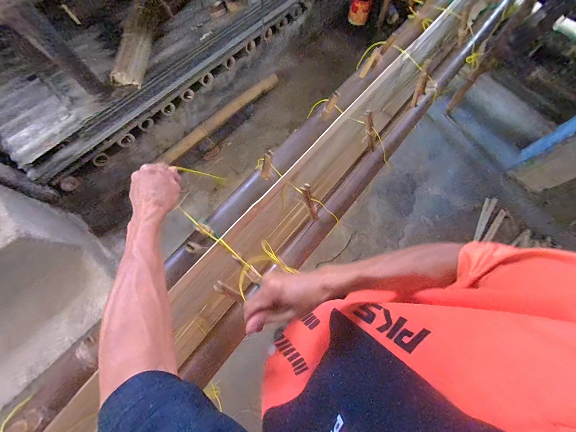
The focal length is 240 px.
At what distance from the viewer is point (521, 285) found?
24.1 centimetres

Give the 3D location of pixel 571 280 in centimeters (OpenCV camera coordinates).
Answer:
(25.5, 5.8, 21.8)

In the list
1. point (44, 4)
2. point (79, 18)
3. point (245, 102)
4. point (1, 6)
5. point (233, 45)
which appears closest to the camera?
point (1, 6)

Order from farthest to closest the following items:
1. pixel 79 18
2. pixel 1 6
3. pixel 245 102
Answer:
pixel 245 102
pixel 79 18
pixel 1 6

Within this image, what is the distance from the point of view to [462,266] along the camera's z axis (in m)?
0.296

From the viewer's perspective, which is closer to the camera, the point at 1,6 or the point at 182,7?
the point at 1,6

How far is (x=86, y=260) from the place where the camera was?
3.465ft

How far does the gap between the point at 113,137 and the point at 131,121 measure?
0.112 m

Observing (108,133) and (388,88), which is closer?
(388,88)

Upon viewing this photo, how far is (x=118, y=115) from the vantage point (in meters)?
1.101

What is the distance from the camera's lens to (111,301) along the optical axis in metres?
0.248

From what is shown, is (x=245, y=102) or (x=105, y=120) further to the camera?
(x=245, y=102)

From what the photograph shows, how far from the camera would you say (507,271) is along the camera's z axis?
0.262 metres

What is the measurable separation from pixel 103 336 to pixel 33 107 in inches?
48.50

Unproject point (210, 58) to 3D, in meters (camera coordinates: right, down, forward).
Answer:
(-0.386, -0.781, 1.208)

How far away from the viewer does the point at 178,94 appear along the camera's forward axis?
1.233m

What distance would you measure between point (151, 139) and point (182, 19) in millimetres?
570

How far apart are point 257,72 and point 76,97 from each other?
899 millimetres

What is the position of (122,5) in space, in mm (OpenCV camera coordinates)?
(-659, -835, 963)

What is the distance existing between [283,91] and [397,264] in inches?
56.76

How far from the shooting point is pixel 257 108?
1435 millimetres

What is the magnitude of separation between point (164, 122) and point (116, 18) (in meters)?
0.429

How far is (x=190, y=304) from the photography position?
0.516 m
